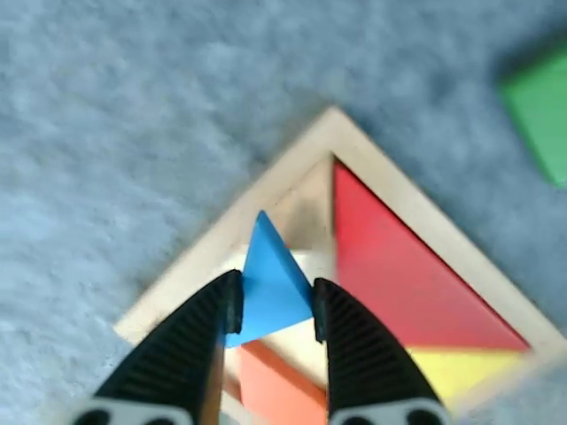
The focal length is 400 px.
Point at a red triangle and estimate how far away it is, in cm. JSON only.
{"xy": [390, 275], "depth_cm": 13.5}
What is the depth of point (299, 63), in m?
0.120
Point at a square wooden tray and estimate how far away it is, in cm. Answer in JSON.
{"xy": [266, 190], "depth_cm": 12.9}
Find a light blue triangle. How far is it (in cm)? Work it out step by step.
Location: (270, 277)
Opposite edges: (243, 278), (311, 294)
Span in the image = √((311 - 243)² + (294 - 278)²) = 70 px
Physical span ≈ 2.1 cm
Distance = focal length × physical span / span in the image = 400 × 2.1 / 70 = 12.0 cm
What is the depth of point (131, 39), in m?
0.121
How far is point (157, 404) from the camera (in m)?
0.075
